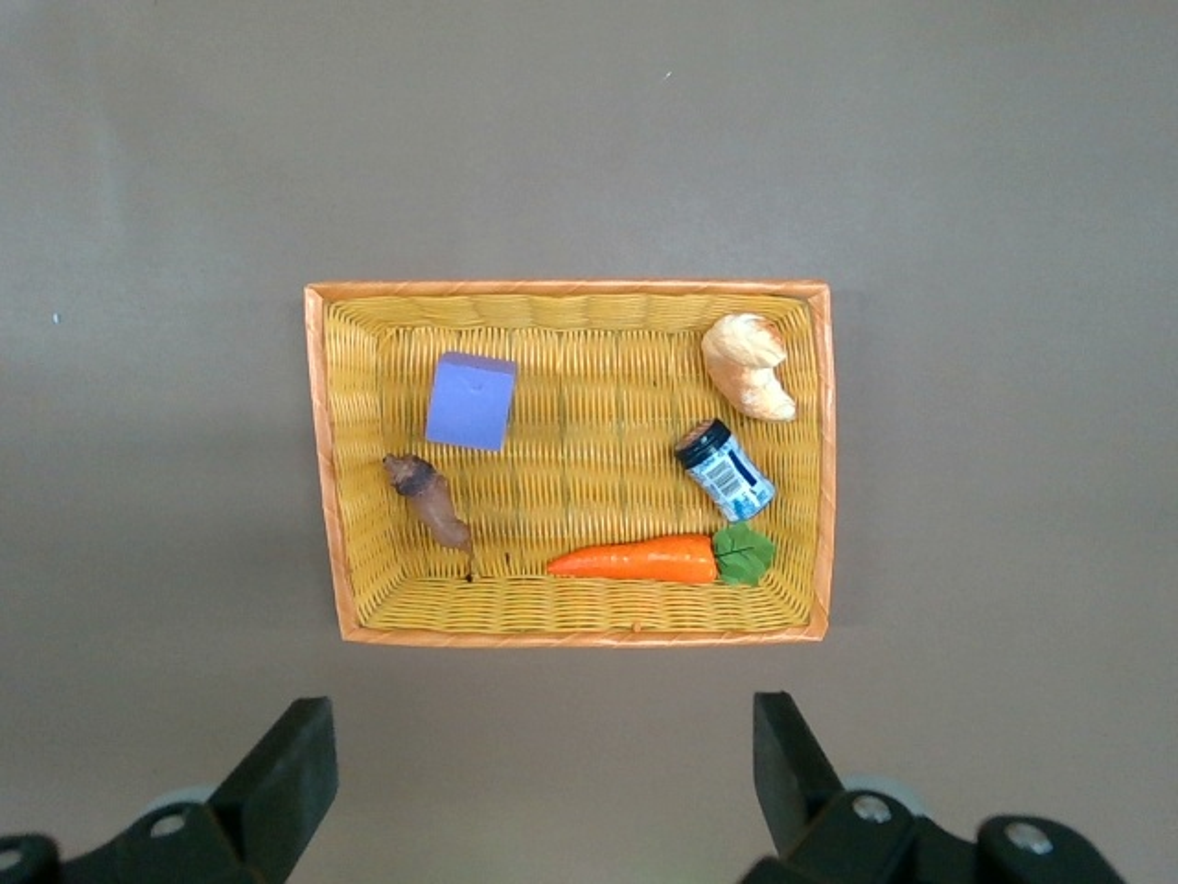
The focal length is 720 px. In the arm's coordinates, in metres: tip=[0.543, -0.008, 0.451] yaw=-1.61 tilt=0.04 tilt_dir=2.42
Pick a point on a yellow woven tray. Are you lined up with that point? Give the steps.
Yellow woven tray: pixel (341, 483)
Where the gripper would land: (588, 437)
Offset right in the picture ≈ -0.191 m
Offset up in the picture ≈ -0.026 m
Picture right, in the arm's axes = (cos(yaw), sin(yaw)) = (cos(-1.61), sin(-1.61)) = (-0.039, -0.999)
Picture up, in the arm's axes = (-sin(yaw), cos(yaw)) = (0.999, -0.039)
Move = offset right * picture right + offset up * picture up = -0.191 * (-0.039, -0.999) + (-0.026) * (0.999, -0.039) = (-0.019, 0.192) m
Target = tip + move = (0.543, -0.008) + (-0.019, 0.192) = (0.524, 0.184) m
Distance to move = sqrt((-0.019)^2 + 0.192^2) = 0.193 m
Lined up (within 0.02 m)? 0.193 >= 0.02, so no
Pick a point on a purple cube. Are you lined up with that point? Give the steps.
Purple cube: pixel (473, 398)
Where the gripper would land: (588, 437)
Offset right in the picture ≈ -0.085 m
Offset up in the picture ≈ 0.040 m
Picture right, in the arm's axes = (cos(yaw), sin(yaw)) = (cos(-1.61), sin(-1.61)) = (-0.039, -0.999)
Picture up, in the arm's axes = (-sin(yaw), cos(yaw)) = (0.999, -0.039)
Move = offset right * picture right + offset up * picture up = -0.085 * (-0.039, -0.999) + 0.040 * (0.999, -0.039) = (0.043, 0.083) m
Target = tip + move = (0.543, -0.008) + (0.043, 0.083) = (0.586, 0.075) m
Distance to move = sqrt(0.043^2 + 0.083^2) = 0.093 m
Lined up (within 0.02 m)? 0.093 >= 0.02, so no
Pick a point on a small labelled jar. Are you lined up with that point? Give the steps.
Small labelled jar: pixel (731, 472)
Where the gripper would land: (588, 437)
Offset right in the picture ≈ 0.114 m
Offset up in the picture ≈ -0.023 m
Picture right, in the arm's axes = (cos(yaw), sin(yaw)) = (cos(-1.61), sin(-1.61)) = (-0.039, -0.999)
Picture up, in the arm's axes = (-sin(yaw), cos(yaw)) = (0.999, -0.039)
Move = offset right * picture right + offset up * picture up = 0.114 * (-0.039, -0.999) + (-0.023) * (0.999, -0.039) = (-0.027, -0.113) m
Target = tip + move = (0.543, -0.008) + (-0.027, -0.113) = (0.516, -0.121) m
Distance to move = sqrt((-0.027)^2 + (-0.113)^2) = 0.116 m
Lined up (within 0.02 m)? 0.116 >= 0.02, so no
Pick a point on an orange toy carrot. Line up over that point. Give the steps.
Orange toy carrot: pixel (635, 558)
Where the gripper would land: (588, 437)
Offset right in the picture ≈ 0.039 m
Offset up in the picture ≈ -0.100 m
Picture right, in the arm's axes = (cos(yaw), sin(yaw)) = (cos(-1.61), sin(-1.61)) = (-0.039, -0.999)
Picture up, in the arm's axes = (-sin(yaw), cos(yaw)) = (0.999, -0.039)
Move = offset right * picture right + offset up * picture up = 0.039 * (-0.039, -0.999) + (-0.100) * (0.999, -0.039) = (-0.101, -0.035) m
Target = tip + move = (0.543, -0.008) + (-0.101, -0.035) = (0.442, -0.043) m
Distance to move = sqrt((-0.101)^2 + (-0.035)^2) = 0.107 m
Lined up before the move (within 0.02 m)? 0.107 >= 0.02, so no
